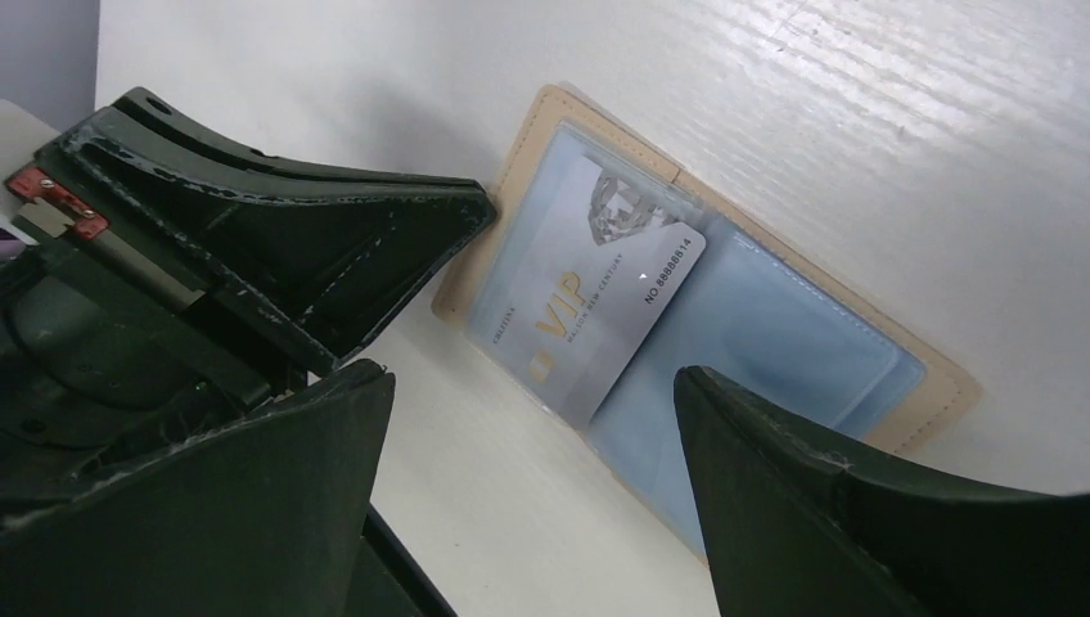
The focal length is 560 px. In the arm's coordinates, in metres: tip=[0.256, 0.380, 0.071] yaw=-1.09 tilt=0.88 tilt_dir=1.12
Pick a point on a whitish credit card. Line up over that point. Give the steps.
Whitish credit card: pixel (585, 321)
Where the gripper would land: (632, 329)
Gap right in the image ≈ -0.019 m
Gap up in the image ≈ 0.000 m
Image right, in the arm's axes = (cos(yaw), sin(yaw)) = (cos(-1.09), sin(-1.09)) = (0.462, -0.887)
Image up, in the arm's axes = (-sin(yaw), cos(yaw)) = (0.887, 0.462)
Move = gap right * image right + gap up * image up = -0.019 * (0.462, -0.887) + 0.000 * (0.887, 0.462) = (-0.009, 0.017) m
Target = tip + move = (0.256, 0.380) + (-0.009, 0.017) = (0.247, 0.397) m
Length of the move = sqrt((-0.009)^2 + 0.017^2) = 0.019 m
Lined up to begin with (within 0.02 m)? 0.019 < 0.02, so yes
